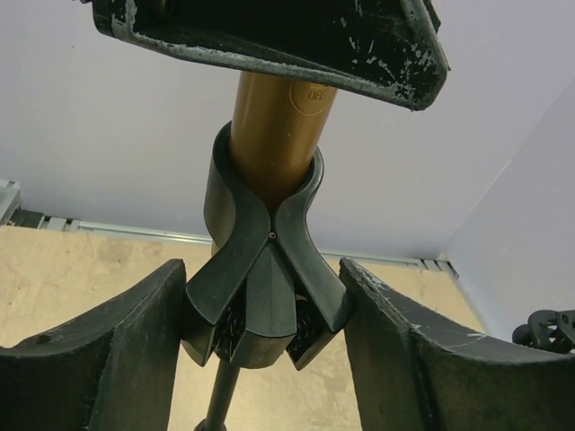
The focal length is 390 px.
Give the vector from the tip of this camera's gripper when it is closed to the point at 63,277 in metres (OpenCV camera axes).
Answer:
(-0.265, 0.048, 0.312)

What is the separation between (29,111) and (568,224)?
73.6 centimetres

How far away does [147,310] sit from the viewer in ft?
0.31

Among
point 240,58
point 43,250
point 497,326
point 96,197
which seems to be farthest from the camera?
point 497,326

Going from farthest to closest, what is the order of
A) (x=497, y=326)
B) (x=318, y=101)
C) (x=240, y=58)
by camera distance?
(x=497, y=326)
(x=318, y=101)
(x=240, y=58)

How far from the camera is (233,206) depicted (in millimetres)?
139

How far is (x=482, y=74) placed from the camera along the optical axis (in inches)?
21.54

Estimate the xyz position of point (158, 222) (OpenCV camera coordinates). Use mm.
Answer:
(-207, 11, 613)

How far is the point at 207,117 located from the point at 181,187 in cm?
12.0

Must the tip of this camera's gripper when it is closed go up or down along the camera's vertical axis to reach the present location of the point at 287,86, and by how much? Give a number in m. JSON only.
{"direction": "up", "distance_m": 0.067}

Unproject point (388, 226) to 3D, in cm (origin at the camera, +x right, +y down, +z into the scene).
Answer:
(17.8, 2.0, 70.3)

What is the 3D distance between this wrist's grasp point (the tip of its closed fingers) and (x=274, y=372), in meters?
0.34

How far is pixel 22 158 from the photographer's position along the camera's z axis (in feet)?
1.71

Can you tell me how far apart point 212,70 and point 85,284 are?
0.31 meters

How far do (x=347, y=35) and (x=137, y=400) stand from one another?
95mm

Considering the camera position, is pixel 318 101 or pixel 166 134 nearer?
pixel 318 101

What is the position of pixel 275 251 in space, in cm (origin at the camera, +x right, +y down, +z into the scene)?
(-0.4, 1.2, 12.8)

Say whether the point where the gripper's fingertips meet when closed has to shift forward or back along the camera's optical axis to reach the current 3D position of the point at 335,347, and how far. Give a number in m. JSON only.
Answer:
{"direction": "forward", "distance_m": 0.354}

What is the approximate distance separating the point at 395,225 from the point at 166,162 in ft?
1.33

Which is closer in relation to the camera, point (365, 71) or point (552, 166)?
point (365, 71)

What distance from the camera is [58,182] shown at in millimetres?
547

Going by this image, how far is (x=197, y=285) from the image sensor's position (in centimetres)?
11.7

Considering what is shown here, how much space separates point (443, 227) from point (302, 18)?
694mm

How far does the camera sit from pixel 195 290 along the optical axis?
0.12 m

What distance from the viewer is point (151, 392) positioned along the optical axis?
0.09 meters

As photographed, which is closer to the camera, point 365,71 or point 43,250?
point 365,71

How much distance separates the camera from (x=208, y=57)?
94mm
